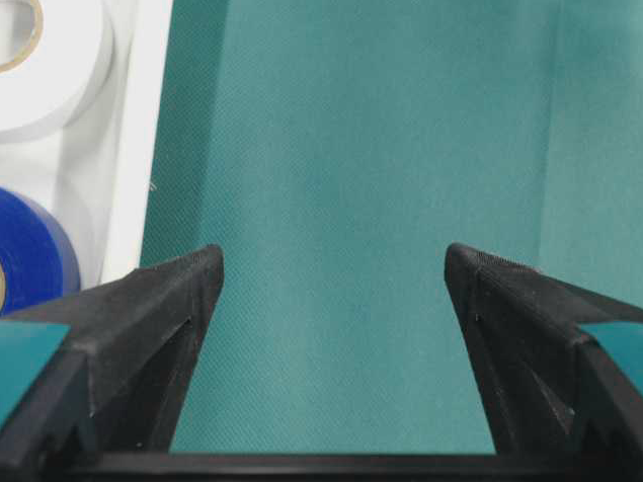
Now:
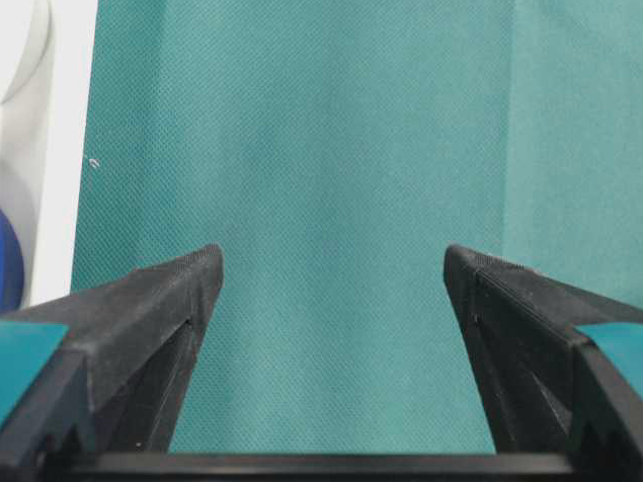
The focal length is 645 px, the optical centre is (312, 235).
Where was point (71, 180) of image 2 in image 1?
[138, 207]
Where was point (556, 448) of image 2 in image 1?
on the gripper
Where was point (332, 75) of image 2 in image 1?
[379, 109]
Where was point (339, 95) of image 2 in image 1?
[385, 128]
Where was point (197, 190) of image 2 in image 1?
[248, 214]
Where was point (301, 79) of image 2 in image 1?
[349, 112]
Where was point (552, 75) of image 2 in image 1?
[589, 117]
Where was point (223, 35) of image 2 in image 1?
[277, 67]
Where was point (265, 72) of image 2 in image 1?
[316, 103]
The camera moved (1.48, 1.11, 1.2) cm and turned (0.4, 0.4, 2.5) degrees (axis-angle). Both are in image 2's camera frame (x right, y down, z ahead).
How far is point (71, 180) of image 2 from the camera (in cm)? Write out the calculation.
Same point in image 1: (138, 207)
Lens distortion: small
Corrected for the turn = (138, 207) rotated by (-0.4, -0.4, -2.5) degrees = (132, 219)
Shift in x = 132 - 71 = 61 px
Pixels from centre = 132 - 312 = -180 px
Depth = (focal length * move right - pixels from centre * move ahead) / shift = (645 * 1.48 - (-180) * 1.2) / 61 = (954.6 - (-216)) / 61 = 1170.6 / 61 = 19.2 cm
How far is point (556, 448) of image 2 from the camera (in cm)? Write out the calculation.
Same point in image 1: it moves with the camera, so can't triangulate
Depth by eye: about 11.9 cm
